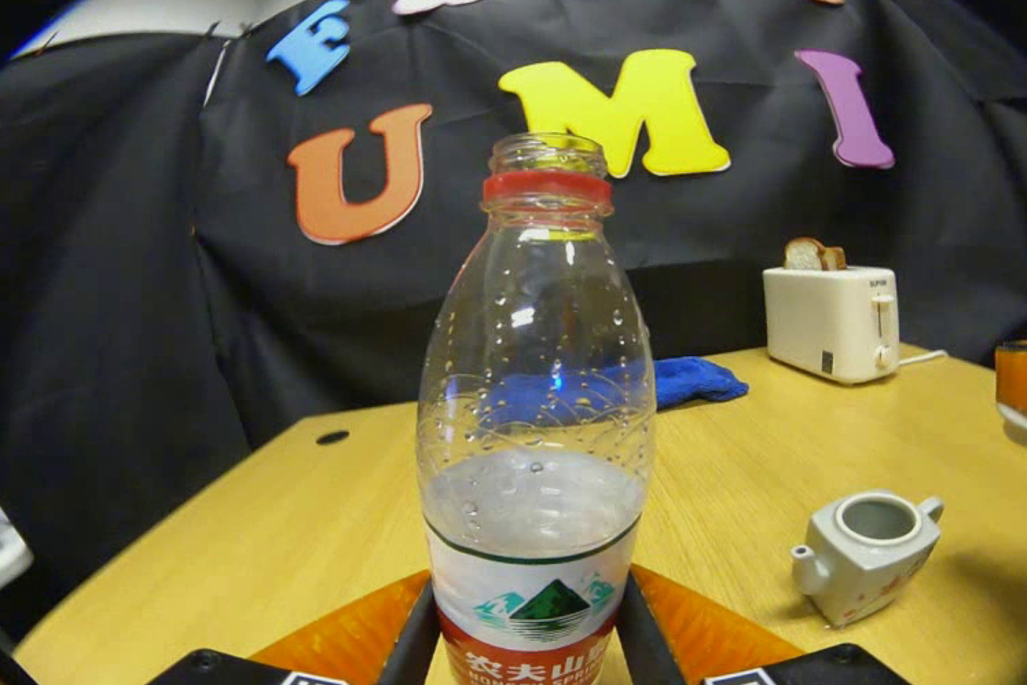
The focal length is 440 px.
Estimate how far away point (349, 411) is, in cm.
73.8
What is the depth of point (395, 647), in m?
0.092
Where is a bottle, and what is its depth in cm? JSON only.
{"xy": [534, 405], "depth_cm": 9.0}
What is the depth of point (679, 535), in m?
0.264
